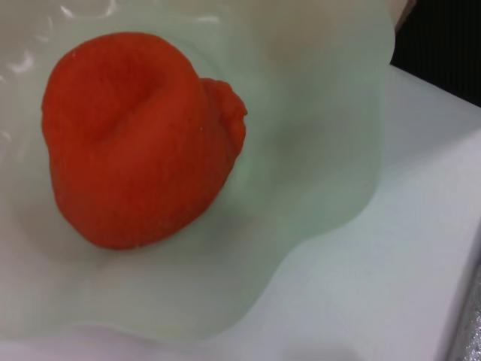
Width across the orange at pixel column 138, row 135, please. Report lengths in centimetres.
7.1 centimetres
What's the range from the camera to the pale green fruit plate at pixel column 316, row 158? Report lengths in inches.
7.7 inches
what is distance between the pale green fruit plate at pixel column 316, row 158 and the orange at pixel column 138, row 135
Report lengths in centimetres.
7.9 centimetres
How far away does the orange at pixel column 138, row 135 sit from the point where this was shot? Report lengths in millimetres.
156 millimetres
